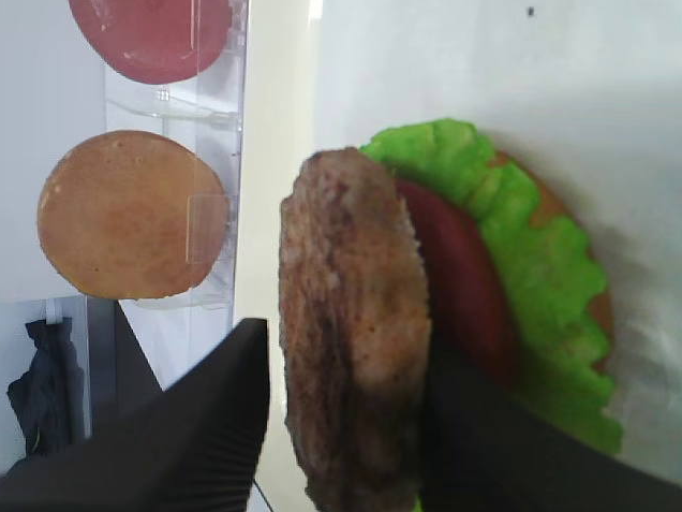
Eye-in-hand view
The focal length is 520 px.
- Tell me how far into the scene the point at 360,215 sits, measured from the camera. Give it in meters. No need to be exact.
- 0.10 meters
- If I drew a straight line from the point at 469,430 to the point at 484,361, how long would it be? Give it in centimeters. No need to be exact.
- 4 centimeters
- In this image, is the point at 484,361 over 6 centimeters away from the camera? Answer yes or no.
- Yes
